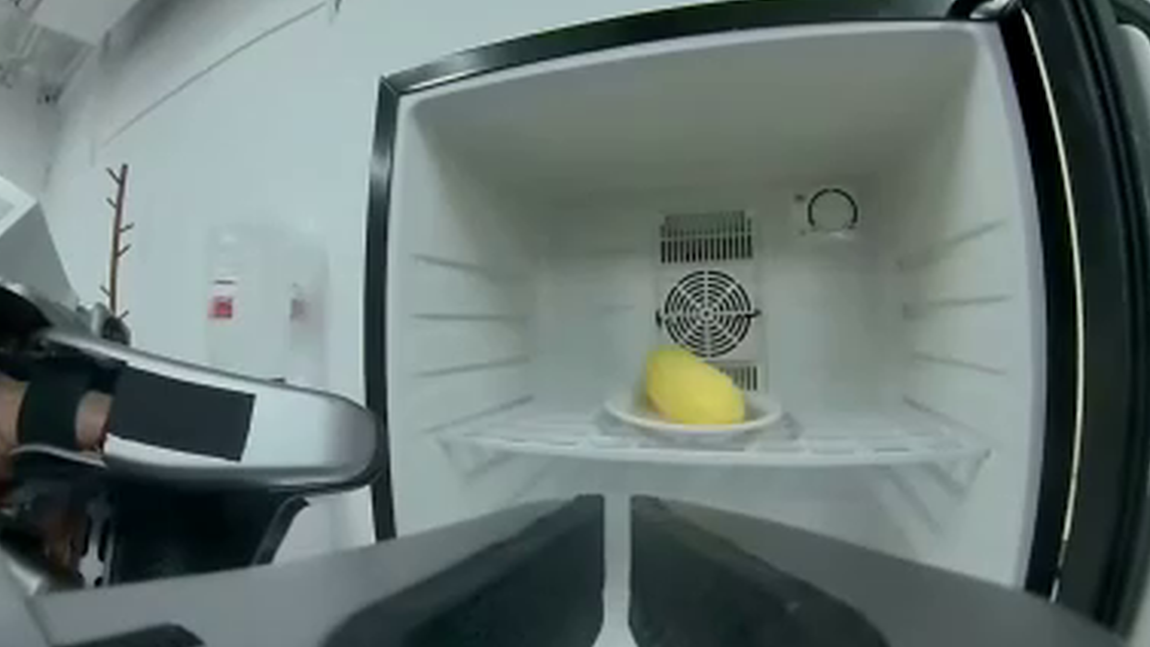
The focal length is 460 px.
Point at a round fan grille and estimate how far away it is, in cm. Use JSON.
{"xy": [706, 312], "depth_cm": 42.0}
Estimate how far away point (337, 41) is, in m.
1.23
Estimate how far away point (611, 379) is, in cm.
44.3
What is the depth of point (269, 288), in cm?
106.4
